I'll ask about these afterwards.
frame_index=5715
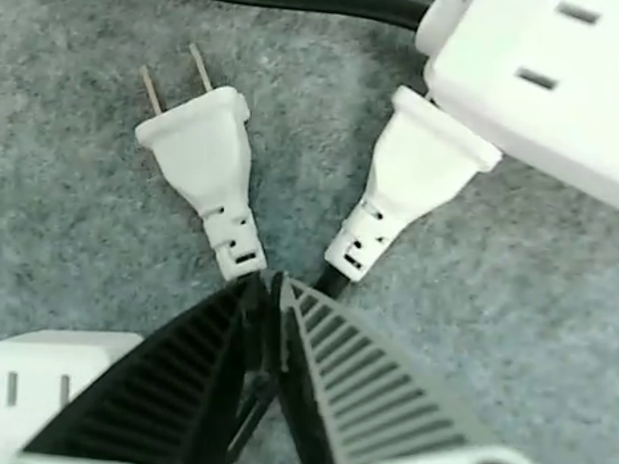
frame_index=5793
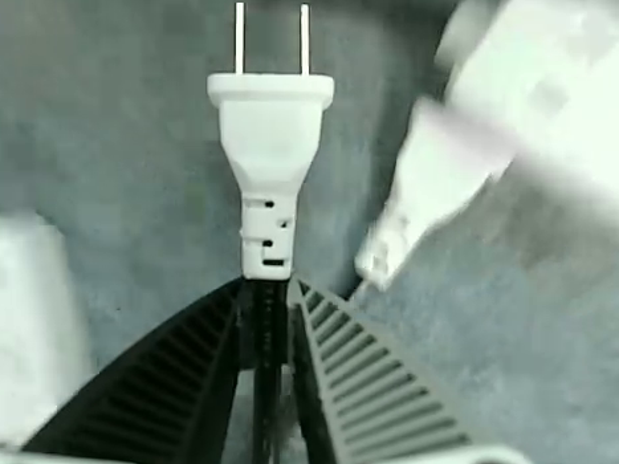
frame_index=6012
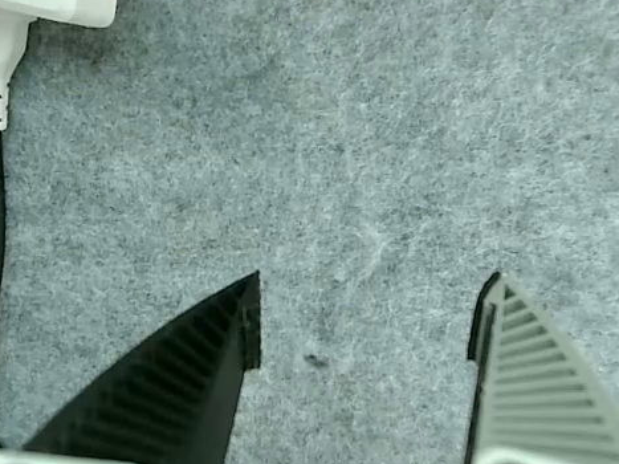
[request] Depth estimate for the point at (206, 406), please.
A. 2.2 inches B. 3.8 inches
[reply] B
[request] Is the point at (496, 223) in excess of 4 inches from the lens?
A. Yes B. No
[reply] A
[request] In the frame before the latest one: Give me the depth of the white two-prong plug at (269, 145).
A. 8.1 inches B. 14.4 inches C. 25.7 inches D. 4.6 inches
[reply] D
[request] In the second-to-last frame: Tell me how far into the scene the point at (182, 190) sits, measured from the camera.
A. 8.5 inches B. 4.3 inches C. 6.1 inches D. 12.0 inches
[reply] C
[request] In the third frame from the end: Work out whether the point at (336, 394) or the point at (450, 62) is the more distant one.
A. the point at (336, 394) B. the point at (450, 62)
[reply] B
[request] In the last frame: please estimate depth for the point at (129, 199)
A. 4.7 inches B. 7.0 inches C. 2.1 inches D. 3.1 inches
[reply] B
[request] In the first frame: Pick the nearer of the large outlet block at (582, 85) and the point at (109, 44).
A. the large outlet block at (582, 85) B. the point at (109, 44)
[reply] A
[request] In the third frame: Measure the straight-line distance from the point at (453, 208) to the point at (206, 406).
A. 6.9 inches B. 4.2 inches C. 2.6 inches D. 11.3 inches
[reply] B
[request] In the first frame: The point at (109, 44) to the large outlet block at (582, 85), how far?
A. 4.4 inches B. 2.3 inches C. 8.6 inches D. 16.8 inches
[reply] A
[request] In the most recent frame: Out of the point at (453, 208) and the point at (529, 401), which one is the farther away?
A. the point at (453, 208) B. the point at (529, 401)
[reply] A
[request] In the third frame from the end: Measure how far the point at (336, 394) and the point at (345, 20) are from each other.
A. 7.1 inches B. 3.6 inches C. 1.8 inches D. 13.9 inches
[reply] B
